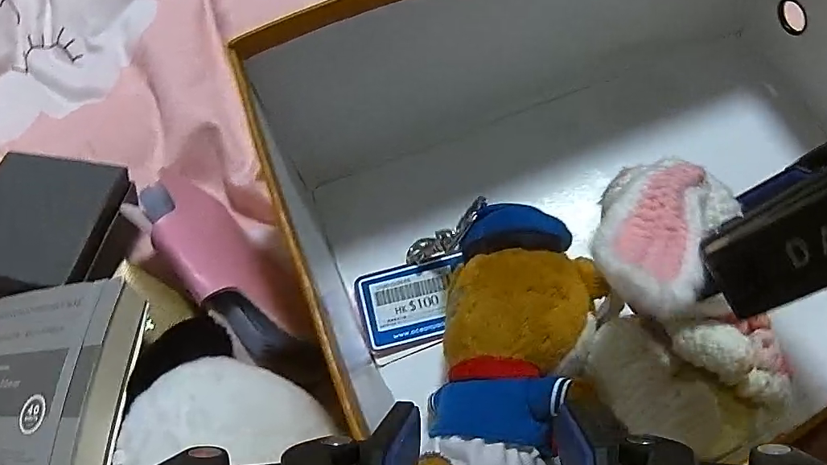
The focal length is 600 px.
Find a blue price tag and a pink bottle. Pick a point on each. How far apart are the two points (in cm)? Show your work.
Blue price tag: pixel (404, 306), depth ≈ 28.3 cm
Pink bottle: pixel (208, 251), depth ≈ 21.2 cm
Gap in the image plane ≈ 7.1 cm
Depth gap = 28.3 - 21.2 = 7.1 cm
Total distance = sqrt(gap in the image plane^2 + depth gap^2) = sqrt(7.1^2 + 7.1^2) = 10.0 cm
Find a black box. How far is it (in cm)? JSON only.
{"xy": [40, 226], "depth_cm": 19.6}
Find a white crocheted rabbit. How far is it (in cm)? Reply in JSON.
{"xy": [660, 233], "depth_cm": 16.0}
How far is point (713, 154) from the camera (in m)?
0.321
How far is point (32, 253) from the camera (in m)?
0.188
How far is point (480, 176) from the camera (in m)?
0.315
